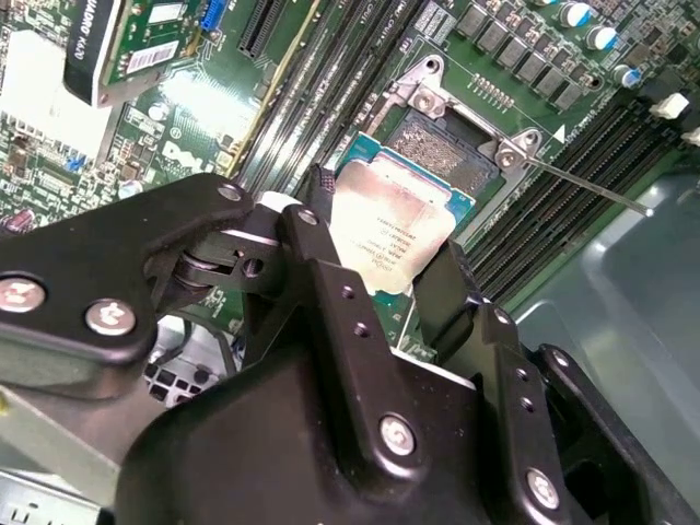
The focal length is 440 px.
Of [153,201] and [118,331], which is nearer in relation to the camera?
[118,331]

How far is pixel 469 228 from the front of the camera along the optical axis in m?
0.22

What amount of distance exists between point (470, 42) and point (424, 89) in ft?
0.08

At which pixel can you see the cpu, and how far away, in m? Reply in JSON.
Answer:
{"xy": [394, 223], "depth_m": 0.150}

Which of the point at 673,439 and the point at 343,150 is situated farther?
the point at 343,150

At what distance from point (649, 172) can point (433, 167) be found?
0.330 feet

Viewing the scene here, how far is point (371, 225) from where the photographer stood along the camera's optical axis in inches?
5.91

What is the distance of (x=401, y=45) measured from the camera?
0.584 feet

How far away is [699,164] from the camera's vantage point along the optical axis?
190mm

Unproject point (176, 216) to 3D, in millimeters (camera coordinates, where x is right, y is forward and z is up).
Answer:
(-36, 91, 9)

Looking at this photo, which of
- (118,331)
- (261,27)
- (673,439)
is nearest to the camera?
(118,331)

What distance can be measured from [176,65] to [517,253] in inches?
7.35

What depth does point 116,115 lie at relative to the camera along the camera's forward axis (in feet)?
0.64

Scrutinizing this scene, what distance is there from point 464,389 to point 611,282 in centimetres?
14.6

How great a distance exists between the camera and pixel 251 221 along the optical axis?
11.2 centimetres

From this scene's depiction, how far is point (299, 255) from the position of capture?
0.10 m

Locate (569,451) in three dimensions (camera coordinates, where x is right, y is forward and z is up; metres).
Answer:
(0.052, 0.101, -0.045)

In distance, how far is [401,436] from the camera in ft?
0.21
